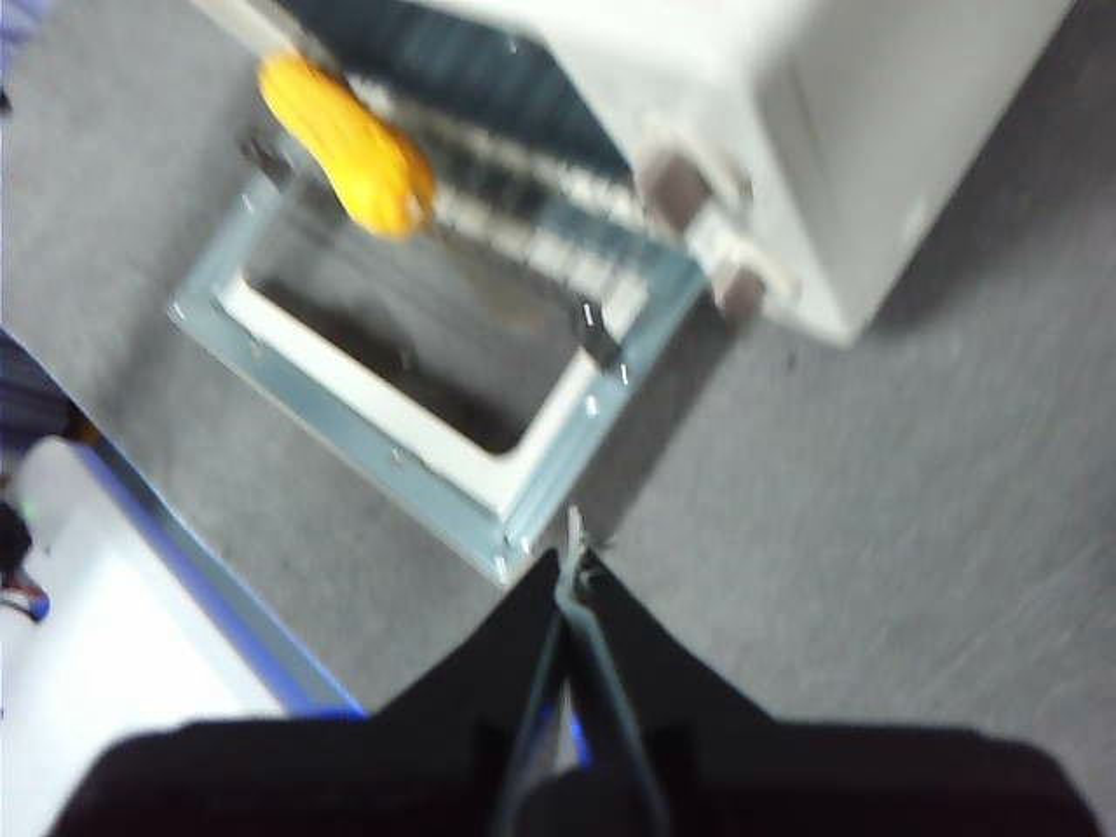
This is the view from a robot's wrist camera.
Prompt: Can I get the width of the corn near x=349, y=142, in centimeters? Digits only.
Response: 3.4

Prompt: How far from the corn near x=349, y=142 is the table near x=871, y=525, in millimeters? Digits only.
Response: 264

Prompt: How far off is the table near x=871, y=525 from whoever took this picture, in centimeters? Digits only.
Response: 31.5

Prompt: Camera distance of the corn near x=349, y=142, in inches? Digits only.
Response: 12.9

